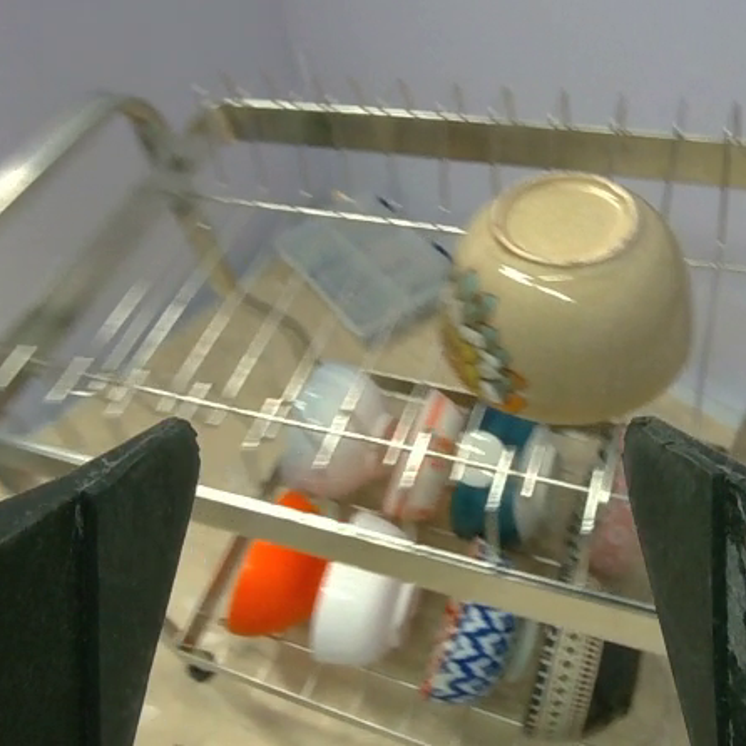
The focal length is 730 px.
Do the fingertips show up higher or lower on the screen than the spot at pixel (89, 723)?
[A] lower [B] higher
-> B
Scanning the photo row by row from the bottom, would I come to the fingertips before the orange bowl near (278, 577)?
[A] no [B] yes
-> A
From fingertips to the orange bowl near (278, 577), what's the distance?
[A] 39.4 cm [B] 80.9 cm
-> A
